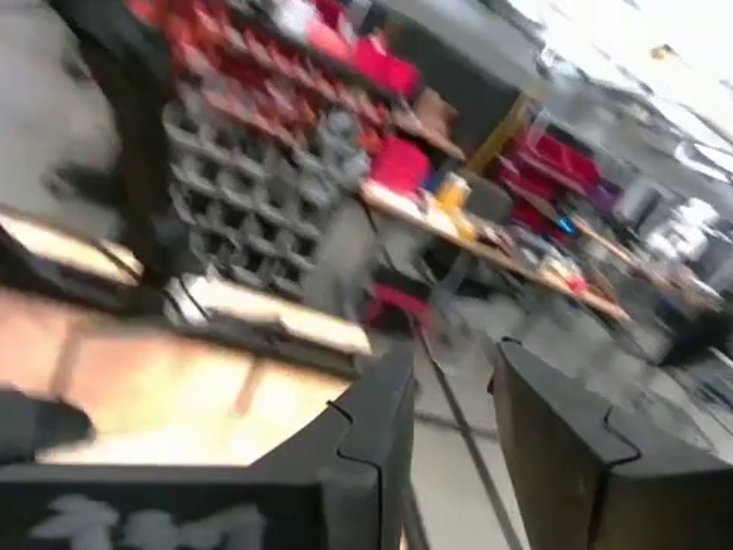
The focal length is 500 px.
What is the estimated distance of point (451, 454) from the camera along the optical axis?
220.8cm

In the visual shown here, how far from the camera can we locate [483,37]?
15.521 feet

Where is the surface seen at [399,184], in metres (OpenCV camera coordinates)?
(0.174, -0.466, 2.537)

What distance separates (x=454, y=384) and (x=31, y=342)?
2.423 metres

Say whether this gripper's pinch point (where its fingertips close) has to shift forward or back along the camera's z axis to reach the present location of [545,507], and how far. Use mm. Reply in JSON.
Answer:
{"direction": "back", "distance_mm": 34}

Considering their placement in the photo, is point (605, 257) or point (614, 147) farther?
point (614, 147)

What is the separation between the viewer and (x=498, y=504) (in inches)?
80.71

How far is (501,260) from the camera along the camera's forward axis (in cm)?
251.1

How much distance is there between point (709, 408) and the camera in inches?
139.48

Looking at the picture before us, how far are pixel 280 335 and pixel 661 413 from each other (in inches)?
152.20

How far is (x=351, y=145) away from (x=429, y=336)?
1.453 meters

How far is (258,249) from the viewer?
2.375m

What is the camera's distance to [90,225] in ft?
7.840

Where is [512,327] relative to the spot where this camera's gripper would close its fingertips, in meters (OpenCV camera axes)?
(1.087, 0.379, 3.550)

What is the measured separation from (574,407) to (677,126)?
5678mm

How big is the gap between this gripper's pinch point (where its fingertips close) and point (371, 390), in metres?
0.034

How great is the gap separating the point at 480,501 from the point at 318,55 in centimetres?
196.6

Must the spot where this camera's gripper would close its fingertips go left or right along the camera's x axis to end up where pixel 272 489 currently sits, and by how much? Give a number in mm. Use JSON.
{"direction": "left", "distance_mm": 26}

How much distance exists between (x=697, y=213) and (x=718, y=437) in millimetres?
1699

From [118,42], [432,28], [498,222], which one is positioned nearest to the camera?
[118,42]

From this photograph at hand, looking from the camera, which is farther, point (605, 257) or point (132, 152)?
point (605, 257)

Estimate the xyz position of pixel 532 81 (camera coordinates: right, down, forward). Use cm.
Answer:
(167.2, -194.4, 484.9)

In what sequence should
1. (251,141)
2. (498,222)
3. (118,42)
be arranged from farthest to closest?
(498,222), (251,141), (118,42)

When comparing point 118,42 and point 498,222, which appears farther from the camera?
point 498,222

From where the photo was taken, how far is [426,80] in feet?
15.537

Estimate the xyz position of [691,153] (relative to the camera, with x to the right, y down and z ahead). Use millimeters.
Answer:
(3219, -1205, 4637)

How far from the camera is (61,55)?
13.661 feet
